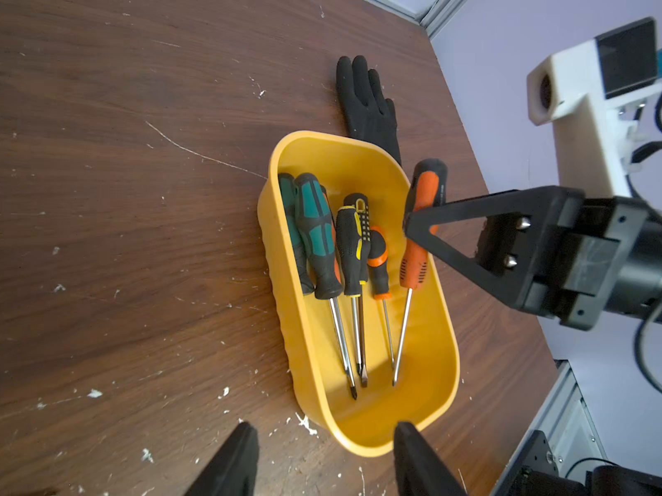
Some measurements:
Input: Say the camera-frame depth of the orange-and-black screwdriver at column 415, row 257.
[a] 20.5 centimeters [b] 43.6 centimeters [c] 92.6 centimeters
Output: a
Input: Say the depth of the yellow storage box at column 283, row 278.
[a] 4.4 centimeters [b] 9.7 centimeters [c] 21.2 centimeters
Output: c
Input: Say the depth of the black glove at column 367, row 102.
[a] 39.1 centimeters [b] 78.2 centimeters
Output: a
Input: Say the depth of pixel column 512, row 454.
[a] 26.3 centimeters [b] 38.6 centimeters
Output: b
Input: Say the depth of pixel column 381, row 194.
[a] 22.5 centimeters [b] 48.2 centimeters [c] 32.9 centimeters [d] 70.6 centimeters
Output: c
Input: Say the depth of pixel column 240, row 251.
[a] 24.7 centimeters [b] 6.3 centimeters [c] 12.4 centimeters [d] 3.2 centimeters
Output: a
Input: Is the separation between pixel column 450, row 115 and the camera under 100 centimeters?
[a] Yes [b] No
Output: a
